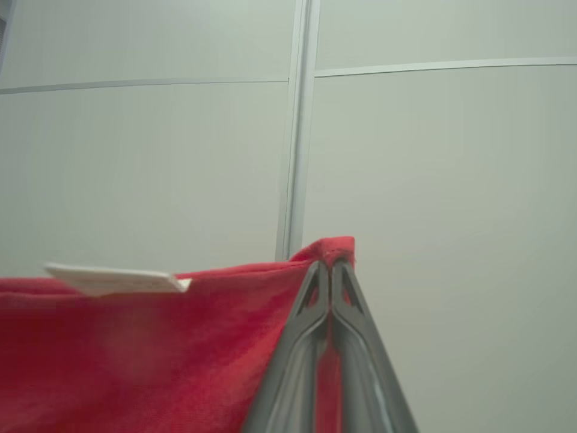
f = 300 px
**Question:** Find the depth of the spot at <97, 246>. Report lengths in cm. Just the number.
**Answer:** 86.3

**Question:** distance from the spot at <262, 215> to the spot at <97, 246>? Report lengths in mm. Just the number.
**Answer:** 476

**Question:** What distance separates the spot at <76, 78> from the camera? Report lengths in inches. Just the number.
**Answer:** 38.4

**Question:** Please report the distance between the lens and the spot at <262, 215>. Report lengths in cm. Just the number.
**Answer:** 75.5

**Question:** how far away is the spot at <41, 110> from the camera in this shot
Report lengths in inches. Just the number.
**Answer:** 38.9

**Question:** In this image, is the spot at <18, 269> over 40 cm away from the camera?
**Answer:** Yes.

